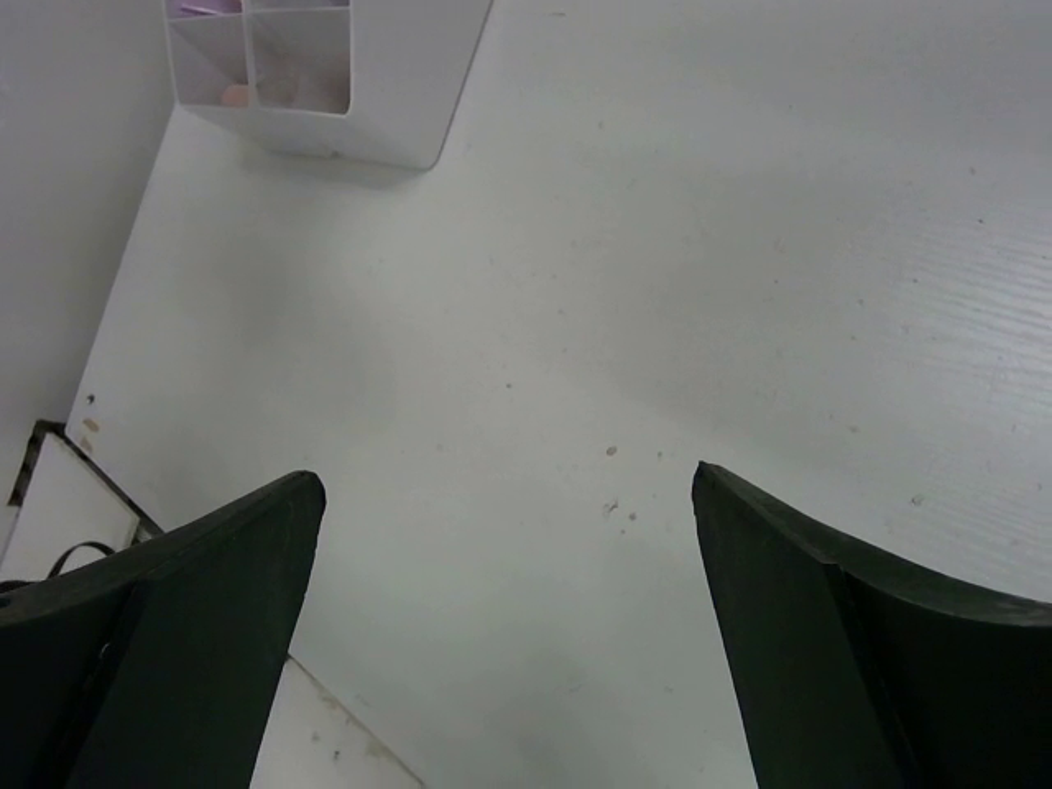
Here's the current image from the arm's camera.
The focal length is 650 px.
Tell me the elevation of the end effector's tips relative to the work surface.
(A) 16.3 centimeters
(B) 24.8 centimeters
(A) 16.3 centimeters

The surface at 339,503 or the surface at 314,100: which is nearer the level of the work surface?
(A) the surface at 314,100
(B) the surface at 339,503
(B) the surface at 339,503

